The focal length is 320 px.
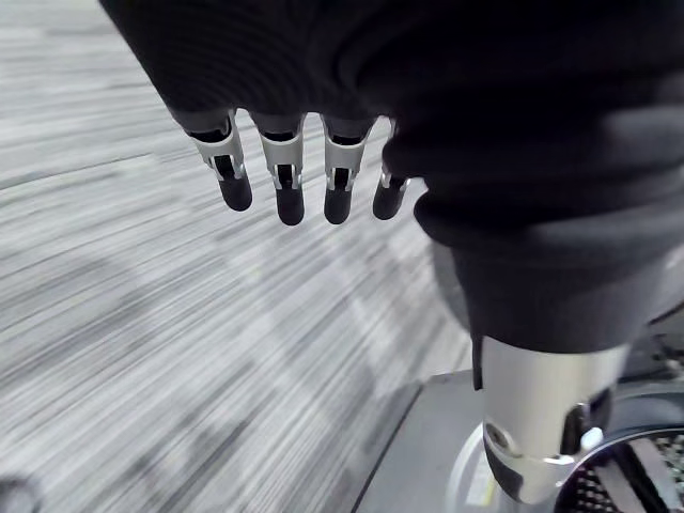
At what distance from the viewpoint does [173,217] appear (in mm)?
615

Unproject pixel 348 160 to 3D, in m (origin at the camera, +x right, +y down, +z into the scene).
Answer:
(-0.001, -0.049, 0.151)

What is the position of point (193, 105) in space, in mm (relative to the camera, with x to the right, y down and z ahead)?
(-36, -37, 75)

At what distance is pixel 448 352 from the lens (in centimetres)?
95.2

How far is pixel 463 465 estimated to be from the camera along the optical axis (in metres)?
0.556

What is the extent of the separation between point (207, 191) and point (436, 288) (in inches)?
29.38

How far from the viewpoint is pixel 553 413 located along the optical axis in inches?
3.32

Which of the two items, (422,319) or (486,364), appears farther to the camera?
(422,319)

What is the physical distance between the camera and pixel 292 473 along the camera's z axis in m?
0.533

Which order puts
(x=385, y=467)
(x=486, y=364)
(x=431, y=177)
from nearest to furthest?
(x=431, y=177) < (x=486, y=364) < (x=385, y=467)

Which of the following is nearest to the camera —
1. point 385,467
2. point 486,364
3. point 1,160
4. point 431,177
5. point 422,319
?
point 431,177

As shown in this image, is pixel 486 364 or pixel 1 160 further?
pixel 1 160

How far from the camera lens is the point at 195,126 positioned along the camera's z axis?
0.307ft

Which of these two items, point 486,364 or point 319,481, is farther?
point 319,481

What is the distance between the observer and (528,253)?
2.38 inches

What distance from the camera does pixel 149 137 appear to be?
2.179ft

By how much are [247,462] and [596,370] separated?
554 millimetres

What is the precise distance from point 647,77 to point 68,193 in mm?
696

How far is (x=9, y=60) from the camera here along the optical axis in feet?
1.838

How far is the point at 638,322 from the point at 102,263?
24.79 inches

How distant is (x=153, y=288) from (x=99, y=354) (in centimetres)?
12.2

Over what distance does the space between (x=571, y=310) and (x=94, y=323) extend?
581 mm

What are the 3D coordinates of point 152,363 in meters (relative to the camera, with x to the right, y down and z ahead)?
(-0.297, 0.147, 0.487)
